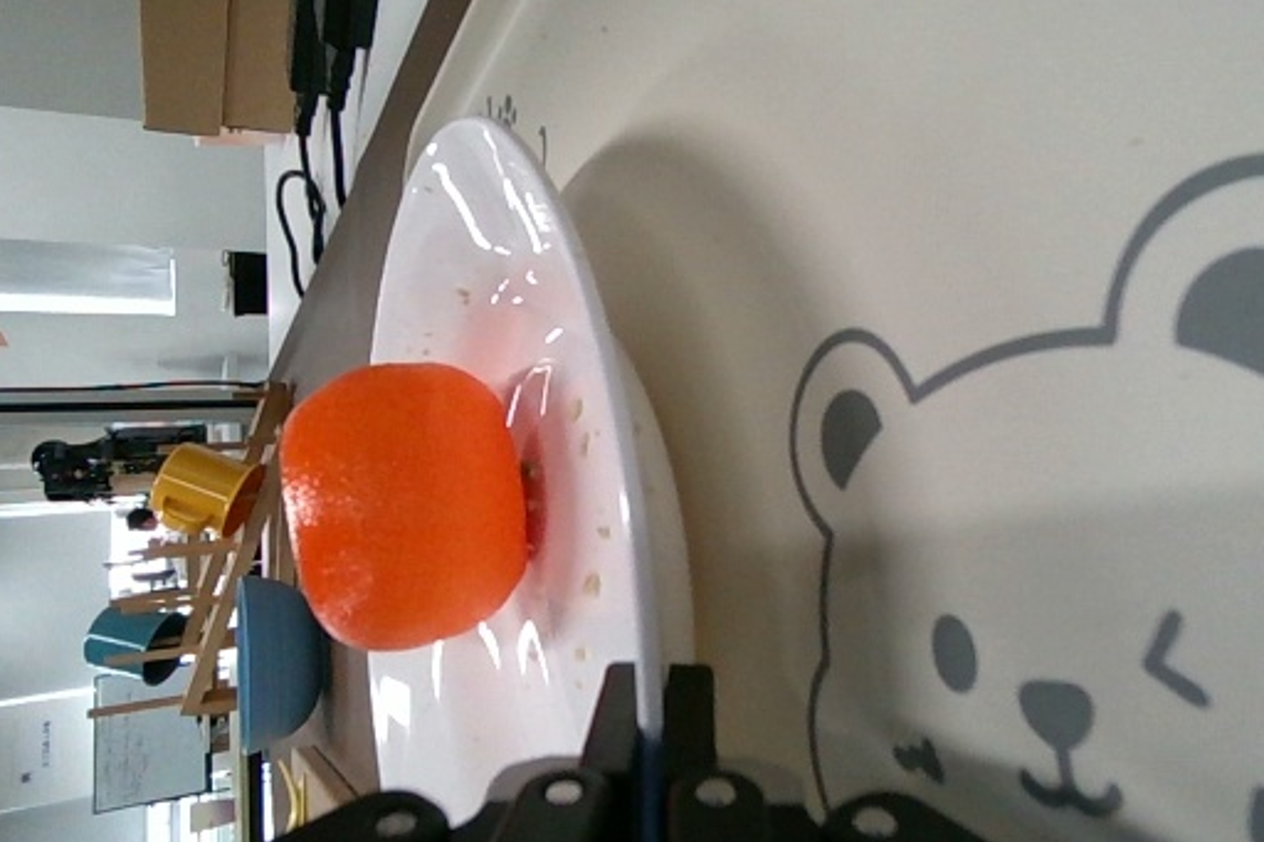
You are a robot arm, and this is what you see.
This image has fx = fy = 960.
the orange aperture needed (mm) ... 57
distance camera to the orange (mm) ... 236
